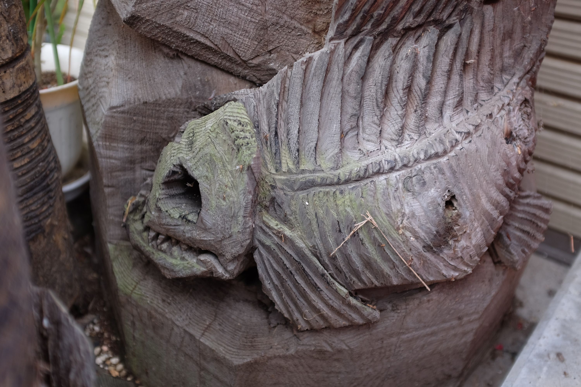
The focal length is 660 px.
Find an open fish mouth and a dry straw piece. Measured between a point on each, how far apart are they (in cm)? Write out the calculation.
Open fish mouth: at (171, 249), depth ≈ 66.1 cm
Dry straw piece: at (375, 225), depth ≈ 59.3 cm
Difference across the image ≈ 19.9 cm
Depth difference = 66.1 − 59.3 = 6.8 cm
Straight-line distance = √(difference across the image² + depth difference²) = √(19.9² + 6.8²) = 21.0 cm
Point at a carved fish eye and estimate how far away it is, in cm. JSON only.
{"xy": [180, 195], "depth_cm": 66.7}
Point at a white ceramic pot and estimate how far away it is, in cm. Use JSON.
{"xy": [63, 107], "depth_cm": 86.9}
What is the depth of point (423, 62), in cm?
62.6
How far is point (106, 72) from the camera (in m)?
0.742
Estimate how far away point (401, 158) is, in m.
0.606
